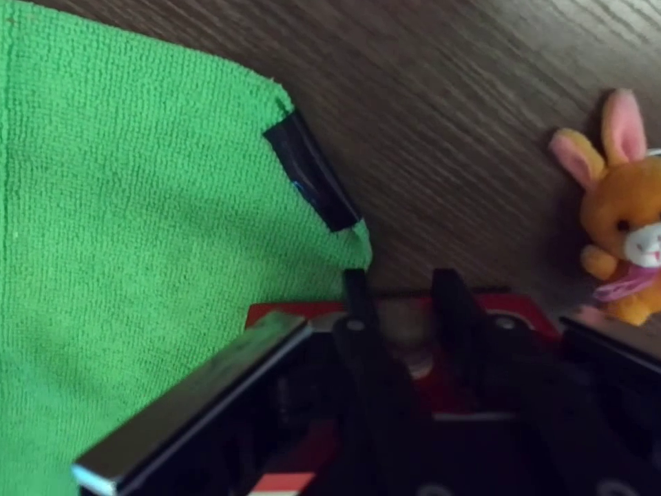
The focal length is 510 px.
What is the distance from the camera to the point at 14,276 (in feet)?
0.696

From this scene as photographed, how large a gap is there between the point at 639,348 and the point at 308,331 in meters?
0.076

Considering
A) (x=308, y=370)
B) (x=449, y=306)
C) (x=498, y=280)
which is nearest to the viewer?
(x=308, y=370)

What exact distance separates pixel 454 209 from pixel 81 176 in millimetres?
149

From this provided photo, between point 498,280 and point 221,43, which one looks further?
point 498,280

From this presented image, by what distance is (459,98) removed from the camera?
0.186 m

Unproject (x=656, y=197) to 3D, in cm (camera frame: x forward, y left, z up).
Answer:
(17.1, -10.9, 1.7)

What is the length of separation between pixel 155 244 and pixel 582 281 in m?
0.178

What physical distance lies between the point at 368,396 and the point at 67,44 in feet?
0.548

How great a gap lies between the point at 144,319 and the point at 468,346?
148 mm

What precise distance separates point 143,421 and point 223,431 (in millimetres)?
15

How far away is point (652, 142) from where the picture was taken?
0.626 feet

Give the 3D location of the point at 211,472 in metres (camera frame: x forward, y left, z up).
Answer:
(0.085, 0.020, -0.038)

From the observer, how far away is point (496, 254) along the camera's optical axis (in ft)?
0.692

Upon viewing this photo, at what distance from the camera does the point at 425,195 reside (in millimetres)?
201

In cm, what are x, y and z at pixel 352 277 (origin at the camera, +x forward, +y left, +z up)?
(16.4, -0.7, -1.0)

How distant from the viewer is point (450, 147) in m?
0.194

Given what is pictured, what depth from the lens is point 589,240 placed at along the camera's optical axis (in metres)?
0.206

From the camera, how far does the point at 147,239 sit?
207mm

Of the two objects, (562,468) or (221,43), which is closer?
(562,468)

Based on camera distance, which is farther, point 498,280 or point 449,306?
point 498,280

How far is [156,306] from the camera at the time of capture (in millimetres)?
219

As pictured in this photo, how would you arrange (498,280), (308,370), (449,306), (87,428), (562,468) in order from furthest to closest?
(87,428) > (498,280) > (449,306) > (308,370) > (562,468)
